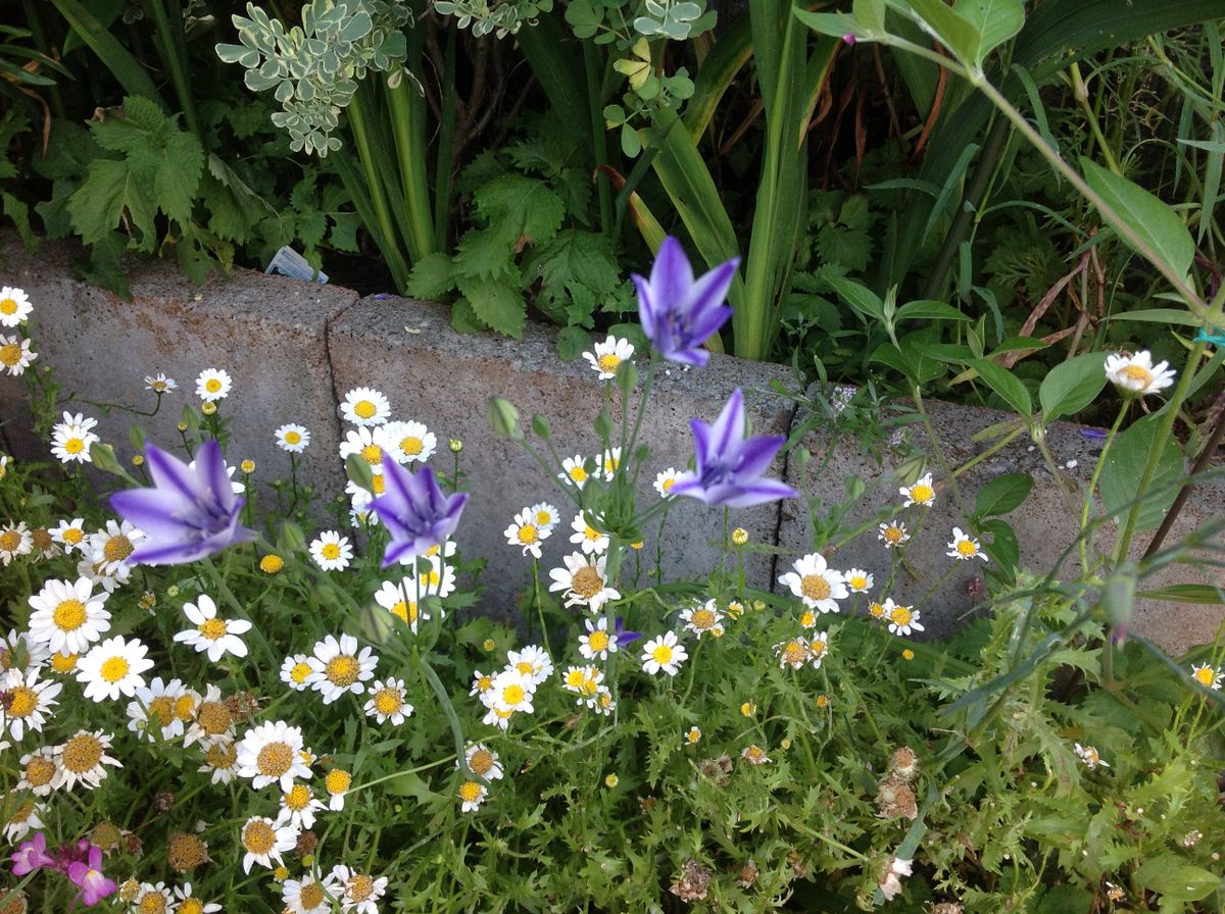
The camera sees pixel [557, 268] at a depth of 91.5 centimeters.
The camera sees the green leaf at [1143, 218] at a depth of 65.0 centimeters.
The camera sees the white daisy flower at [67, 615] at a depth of 72.6 centimeters.
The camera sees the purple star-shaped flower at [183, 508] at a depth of 54.9 centimeters.
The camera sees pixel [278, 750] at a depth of 68.9 centimeters.
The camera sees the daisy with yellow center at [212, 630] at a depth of 71.2 centimeters.
